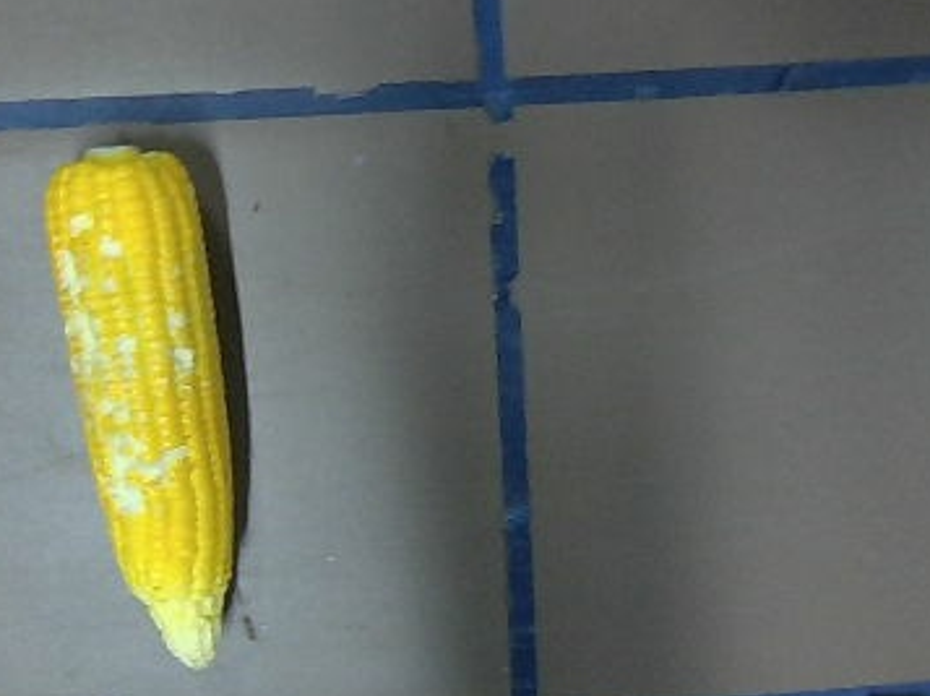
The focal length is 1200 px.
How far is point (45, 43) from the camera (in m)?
0.40
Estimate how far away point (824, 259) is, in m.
0.41
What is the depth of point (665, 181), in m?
0.40
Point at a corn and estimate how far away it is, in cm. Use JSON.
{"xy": [126, 238], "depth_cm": 37.8}
